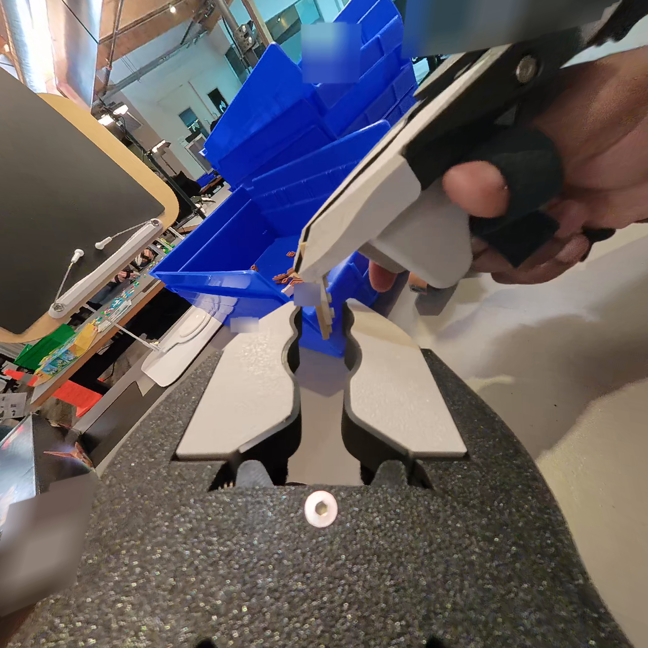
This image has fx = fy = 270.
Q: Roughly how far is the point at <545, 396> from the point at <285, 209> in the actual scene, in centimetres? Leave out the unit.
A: 39.8
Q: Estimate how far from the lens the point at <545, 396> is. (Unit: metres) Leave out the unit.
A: 0.166
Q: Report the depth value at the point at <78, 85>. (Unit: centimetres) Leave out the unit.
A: 409.6
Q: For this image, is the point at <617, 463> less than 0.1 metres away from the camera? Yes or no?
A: no
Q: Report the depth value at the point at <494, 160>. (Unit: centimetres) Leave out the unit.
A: 8.6
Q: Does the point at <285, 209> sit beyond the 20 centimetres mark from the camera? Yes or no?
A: yes
